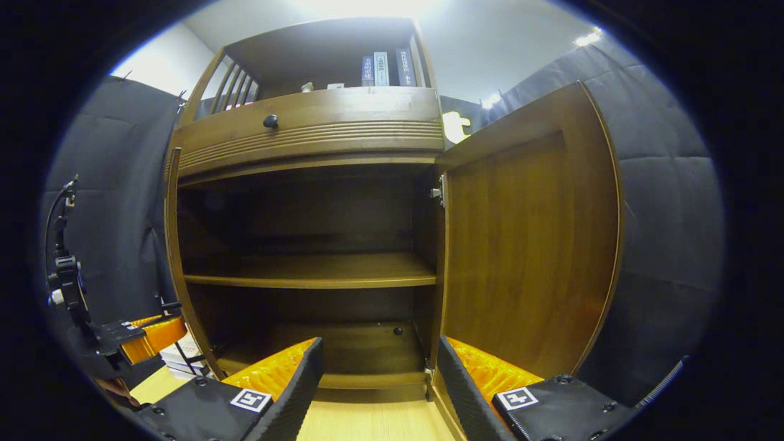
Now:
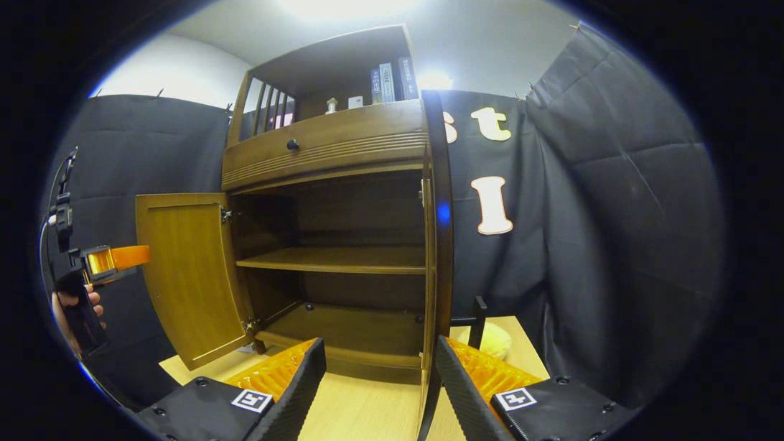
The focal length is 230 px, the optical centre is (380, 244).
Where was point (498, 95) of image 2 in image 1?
[464, 101]
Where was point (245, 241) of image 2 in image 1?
[191, 249]
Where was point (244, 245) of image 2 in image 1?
[191, 255]
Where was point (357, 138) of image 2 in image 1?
[352, 121]
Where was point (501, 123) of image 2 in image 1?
[465, 127]
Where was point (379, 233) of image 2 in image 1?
[348, 238]
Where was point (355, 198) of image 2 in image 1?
[322, 197]
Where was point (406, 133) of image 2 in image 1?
[413, 121]
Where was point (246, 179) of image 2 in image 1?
[202, 167]
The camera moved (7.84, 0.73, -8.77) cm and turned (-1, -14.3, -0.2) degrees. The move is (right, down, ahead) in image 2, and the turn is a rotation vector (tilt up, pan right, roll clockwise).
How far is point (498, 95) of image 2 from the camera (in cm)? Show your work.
In image 1: (464, 101)
Lens distortion: too large to triangulate
Estimated depth ≈ 91.9 cm
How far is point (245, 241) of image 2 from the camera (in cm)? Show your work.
In image 1: (191, 249)
Lens distortion: too large to triangulate
Estimated depth ≈ 57.8 cm
